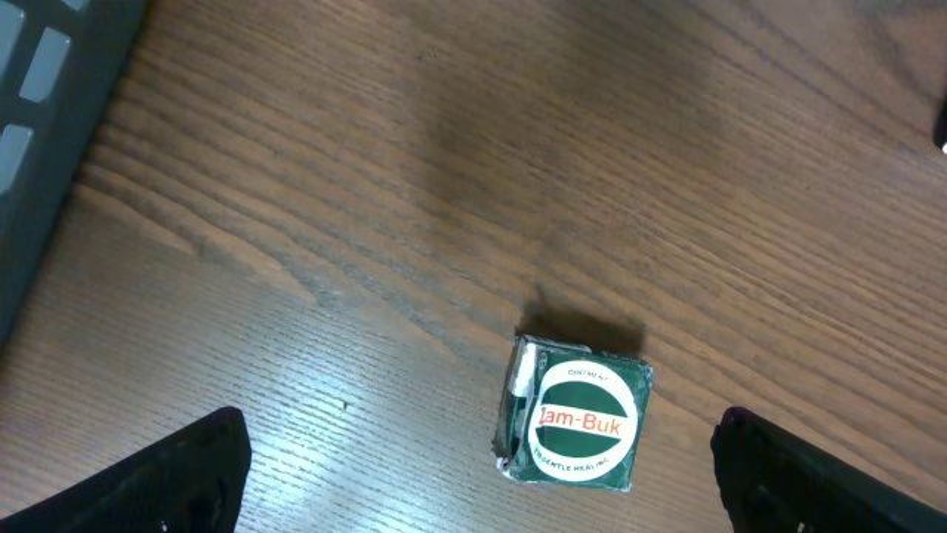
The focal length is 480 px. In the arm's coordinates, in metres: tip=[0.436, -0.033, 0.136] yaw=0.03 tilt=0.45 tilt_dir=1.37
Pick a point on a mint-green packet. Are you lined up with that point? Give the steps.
Mint-green packet: at (573, 406)
Where the gripper would land: (443, 329)
Gap right in the image ≈ 0.057 m
Gap up in the image ≈ -0.031 m
Image right, in the arm's axes = (cos(yaw), sin(yaw)) = (cos(0.03), sin(0.03)) = (1.000, 0.030)
Image up, in the arm's axes = (-sin(yaw), cos(yaw)) = (-0.030, 1.000)
Move = gap right × image right + gap up × image up = 0.057 × (1.000, 0.030) + (-0.031) × (-0.030, 1.000) = (0.058, -0.029) m
Target = tip + move = (0.436, -0.033) + (0.058, -0.029) = (0.494, -0.062) m
Distance to move = √(0.058² + (-0.029)²) = 0.065 m
Lined up (within 0.02 m)? 0.065 ≥ 0.02, so no
